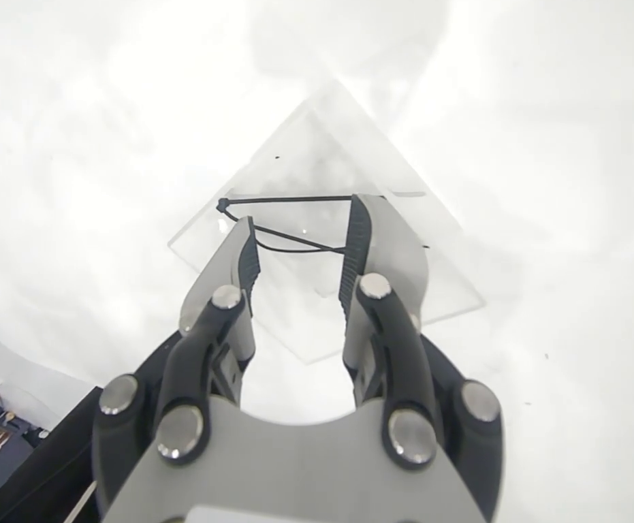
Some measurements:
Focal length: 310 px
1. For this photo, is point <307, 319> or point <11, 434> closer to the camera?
Point <307, 319>.
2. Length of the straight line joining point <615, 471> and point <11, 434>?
261.9 inches.
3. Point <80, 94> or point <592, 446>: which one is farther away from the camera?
Point <592, 446>.
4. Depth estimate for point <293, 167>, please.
5.4 inches.
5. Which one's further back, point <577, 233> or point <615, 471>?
Point <615, 471>.
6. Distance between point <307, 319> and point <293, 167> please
4.2 inches.
